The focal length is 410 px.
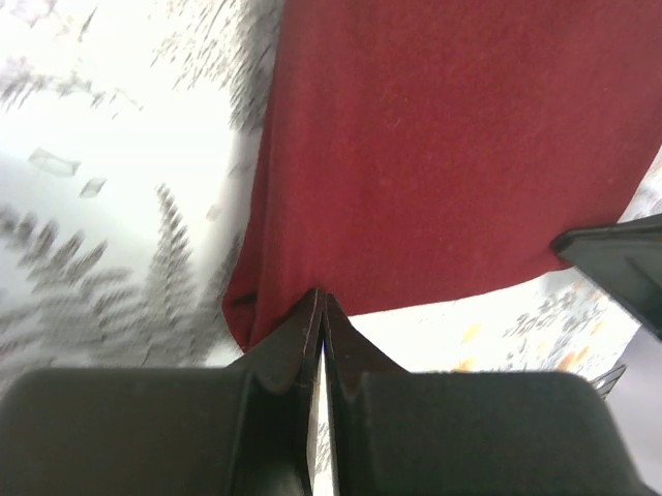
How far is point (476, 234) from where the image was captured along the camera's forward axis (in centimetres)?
19.4

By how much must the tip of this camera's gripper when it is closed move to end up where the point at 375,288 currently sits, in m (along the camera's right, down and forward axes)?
(0.024, -0.002, 0.023)

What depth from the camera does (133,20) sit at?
8.4 centimetres

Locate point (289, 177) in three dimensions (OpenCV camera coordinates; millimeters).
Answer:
(-10, -22, 118)

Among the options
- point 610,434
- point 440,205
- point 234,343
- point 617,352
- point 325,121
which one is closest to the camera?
point 610,434

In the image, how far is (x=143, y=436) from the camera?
30 mm

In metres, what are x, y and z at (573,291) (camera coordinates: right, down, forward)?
(0.202, 0.032, 0.324)

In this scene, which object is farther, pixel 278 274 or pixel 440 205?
pixel 440 205

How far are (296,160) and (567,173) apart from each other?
17.2 centimetres

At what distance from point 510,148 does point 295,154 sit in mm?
111

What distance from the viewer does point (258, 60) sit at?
0.102 m

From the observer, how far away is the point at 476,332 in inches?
9.97

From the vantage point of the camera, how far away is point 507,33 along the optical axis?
144mm

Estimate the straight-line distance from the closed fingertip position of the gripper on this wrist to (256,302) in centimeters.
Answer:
2.6

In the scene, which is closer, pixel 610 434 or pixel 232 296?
pixel 610 434

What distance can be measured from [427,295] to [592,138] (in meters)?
0.125

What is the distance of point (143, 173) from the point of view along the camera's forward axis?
10.0cm

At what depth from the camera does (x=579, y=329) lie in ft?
1.256

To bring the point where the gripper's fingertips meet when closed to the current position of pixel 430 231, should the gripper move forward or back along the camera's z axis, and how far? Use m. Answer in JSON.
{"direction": "forward", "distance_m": 0.024}

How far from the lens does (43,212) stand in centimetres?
9.1

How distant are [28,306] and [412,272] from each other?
139mm

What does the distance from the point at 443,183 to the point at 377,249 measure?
0.038 m

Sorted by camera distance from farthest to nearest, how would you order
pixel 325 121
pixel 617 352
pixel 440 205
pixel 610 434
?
1. pixel 617 352
2. pixel 440 205
3. pixel 325 121
4. pixel 610 434

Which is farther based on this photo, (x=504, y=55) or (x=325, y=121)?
(x=504, y=55)

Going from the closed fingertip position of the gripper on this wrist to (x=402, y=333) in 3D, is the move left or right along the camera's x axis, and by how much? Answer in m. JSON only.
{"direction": "right", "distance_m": 0.042}

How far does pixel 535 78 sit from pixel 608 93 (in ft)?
0.227

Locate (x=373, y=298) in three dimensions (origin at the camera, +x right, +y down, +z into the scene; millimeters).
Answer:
(22, 20, 174)
